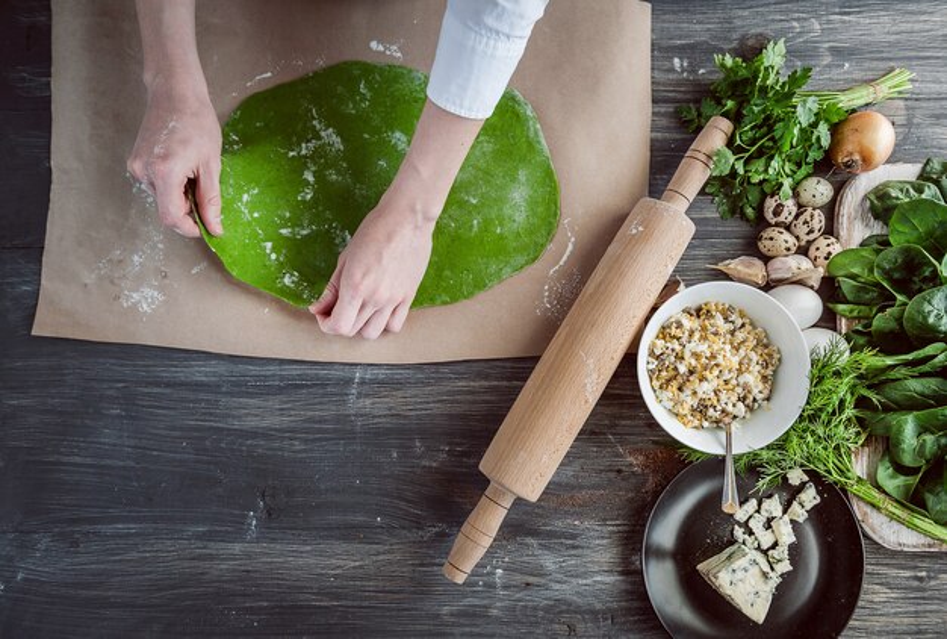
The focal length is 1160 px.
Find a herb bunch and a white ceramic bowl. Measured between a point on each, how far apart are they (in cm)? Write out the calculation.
Herb bunch: pixel (773, 124), depth: about 97.2 cm
White ceramic bowl: pixel (782, 377), depth: about 95.5 cm
Gap in the image plane: about 21.0 cm
Depth gap = 97.2 - 95.5 = 1.7 cm
Total distance = sqrt(gap in the image plane^2 + depth gap^2) = sqrt(21.0^2 + 1.7^2) = 21.1 cm
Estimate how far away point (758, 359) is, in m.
0.955
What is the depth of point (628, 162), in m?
1.003
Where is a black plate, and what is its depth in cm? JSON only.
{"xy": [711, 532], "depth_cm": 97.3}
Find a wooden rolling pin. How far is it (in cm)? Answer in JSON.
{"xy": [584, 353], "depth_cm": 93.2}
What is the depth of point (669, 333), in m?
0.952
